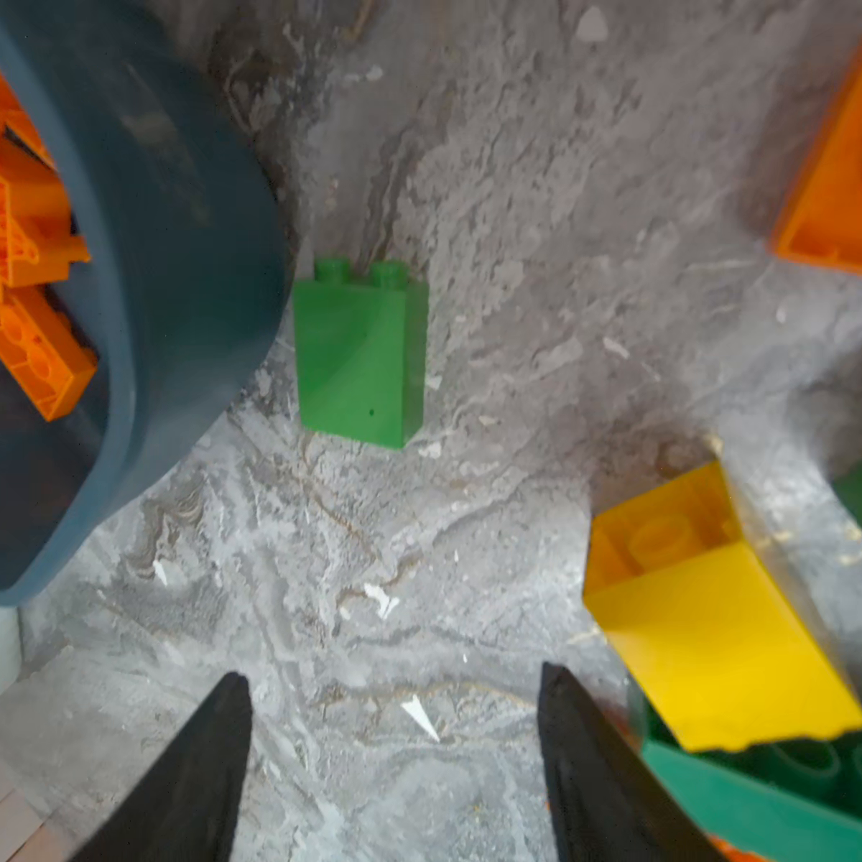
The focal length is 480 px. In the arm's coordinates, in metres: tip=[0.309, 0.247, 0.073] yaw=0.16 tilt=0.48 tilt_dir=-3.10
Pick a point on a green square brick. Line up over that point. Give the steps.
Green square brick: pixel (360, 321)
Going straight down, the gripper lands at: (473, 528)
Offset right in the image ~ -0.028 m
Offset up in the image ~ 0.058 m
Image right, in the arm's axes = (cos(yaw), sin(yaw)) = (cos(0.16), sin(0.16)) = (0.987, 0.159)
Image up, in the arm's axes = (-sin(yaw), cos(yaw)) = (-0.159, 0.987)
Move = offset right * image right + offset up * image up = -0.028 * (0.987, 0.159) + 0.058 * (-0.159, 0.987) = (-0.037, 0.053) m
New position = tip + move = (0.309, 0.247) + (-0.037, 0.053) = (0.272, 0.300) m
Distance to move = sqrt((-0.037)**2 + 0.053**2) = 0.065 m
Lined up to begin with (within 0.02 m)? 0.065 >= 0.02, so no
